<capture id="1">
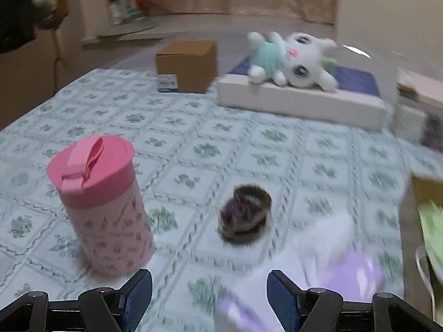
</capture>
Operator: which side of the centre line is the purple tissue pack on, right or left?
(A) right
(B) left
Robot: (A) right
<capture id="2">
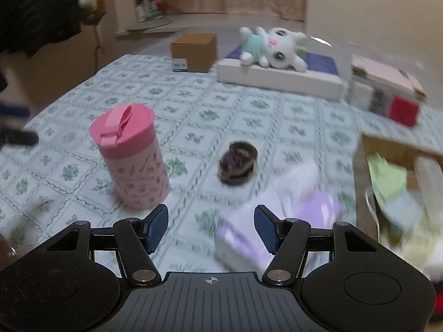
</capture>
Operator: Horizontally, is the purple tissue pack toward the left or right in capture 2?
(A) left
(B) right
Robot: (B) right
